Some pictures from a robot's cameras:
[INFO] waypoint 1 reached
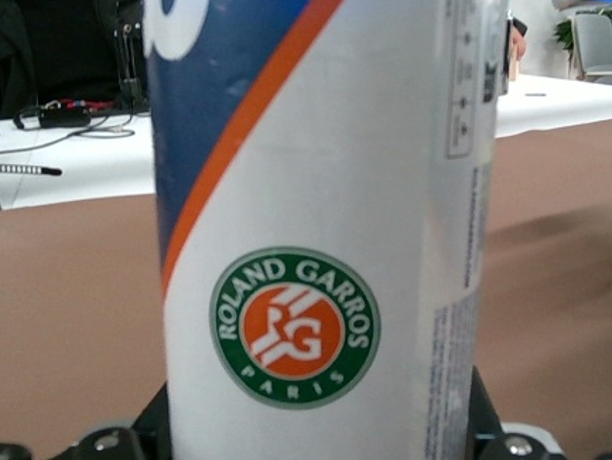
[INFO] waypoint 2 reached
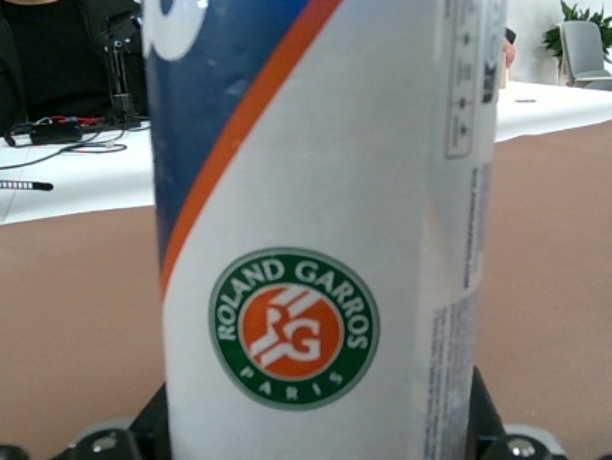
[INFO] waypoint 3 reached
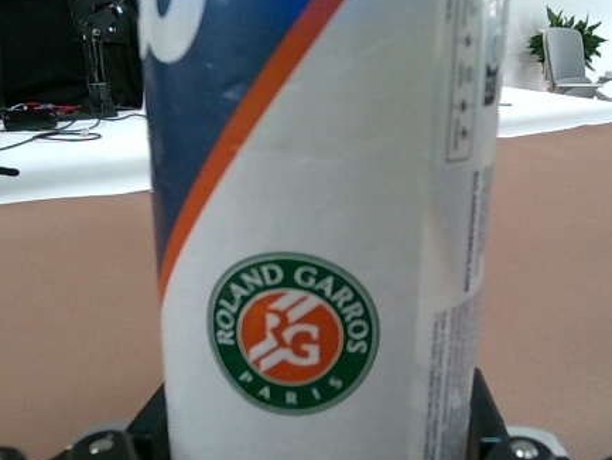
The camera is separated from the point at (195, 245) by 9.6 centimeters.
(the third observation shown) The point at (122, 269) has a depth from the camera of 41.5 centimeters.
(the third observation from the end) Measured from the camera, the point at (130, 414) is 26.3 centimeters away.
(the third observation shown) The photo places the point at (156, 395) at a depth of 13.5 centimeters.
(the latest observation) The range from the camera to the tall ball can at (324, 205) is 8.7 centimeters.
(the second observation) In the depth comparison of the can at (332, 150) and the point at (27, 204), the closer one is the can at (332, 150).
